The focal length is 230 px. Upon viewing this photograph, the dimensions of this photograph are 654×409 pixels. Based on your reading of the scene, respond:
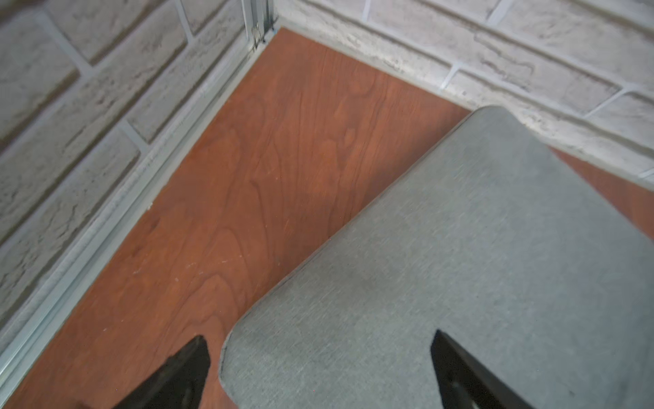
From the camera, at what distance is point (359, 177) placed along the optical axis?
260mm

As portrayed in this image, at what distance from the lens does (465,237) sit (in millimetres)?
203

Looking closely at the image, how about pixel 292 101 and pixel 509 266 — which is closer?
pixel 509 266

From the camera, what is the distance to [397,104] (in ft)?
1.021

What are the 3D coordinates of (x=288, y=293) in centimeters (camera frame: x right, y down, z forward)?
(-2.6, 6.1, 17.2)

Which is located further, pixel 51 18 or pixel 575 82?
pixel 575 82

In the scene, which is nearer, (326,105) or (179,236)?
(179,236)

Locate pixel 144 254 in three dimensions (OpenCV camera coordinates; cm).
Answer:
(-16.3, 4.0, 20.8)

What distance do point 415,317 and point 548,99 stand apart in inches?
13.58

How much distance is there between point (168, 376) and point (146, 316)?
0.535ft

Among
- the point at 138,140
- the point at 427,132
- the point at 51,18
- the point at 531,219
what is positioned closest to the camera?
the point at 51,18

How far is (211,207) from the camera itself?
0.230m

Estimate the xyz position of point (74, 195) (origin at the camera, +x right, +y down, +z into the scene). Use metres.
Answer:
(-0.239, -0.011, 0.218)

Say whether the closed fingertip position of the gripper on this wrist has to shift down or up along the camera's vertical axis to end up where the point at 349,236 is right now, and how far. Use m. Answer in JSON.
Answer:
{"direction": "up", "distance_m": 0.028}

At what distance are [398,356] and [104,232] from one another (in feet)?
1.046

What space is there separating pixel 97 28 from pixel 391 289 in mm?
308

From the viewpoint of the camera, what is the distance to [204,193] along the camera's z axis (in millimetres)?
234

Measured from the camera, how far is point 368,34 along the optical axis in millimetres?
317

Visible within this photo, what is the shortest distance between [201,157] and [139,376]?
7.37 inches

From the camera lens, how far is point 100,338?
0.597 ft

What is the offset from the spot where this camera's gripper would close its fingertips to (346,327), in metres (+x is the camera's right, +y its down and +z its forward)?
(0.017, 0.032, 0.073)

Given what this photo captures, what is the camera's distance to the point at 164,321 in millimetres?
191

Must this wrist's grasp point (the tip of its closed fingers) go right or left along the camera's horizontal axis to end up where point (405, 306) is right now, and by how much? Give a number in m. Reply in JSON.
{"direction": "right", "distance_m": 0.064}

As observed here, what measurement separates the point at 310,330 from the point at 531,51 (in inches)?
15.09

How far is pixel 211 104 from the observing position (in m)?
0.315

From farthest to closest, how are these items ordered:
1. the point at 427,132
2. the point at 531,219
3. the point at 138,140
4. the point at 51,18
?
the point at 427,132 > the point at 138,140 > the point at 531,219 > the point at 51,18

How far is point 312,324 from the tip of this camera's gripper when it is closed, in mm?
77
